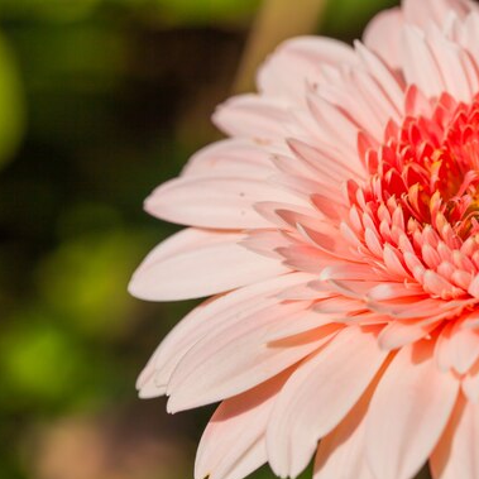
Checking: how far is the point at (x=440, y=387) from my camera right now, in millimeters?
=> Close to 186 mm.
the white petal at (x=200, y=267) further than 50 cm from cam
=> No.
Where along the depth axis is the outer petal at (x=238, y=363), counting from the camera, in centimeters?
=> 19.3 cm, roughly.
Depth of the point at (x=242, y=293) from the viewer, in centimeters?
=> The depth is 20.6 cm.
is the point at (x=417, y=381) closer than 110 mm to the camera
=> No.
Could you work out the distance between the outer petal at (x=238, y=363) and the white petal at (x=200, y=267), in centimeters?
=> Approximately 2.3 cm.
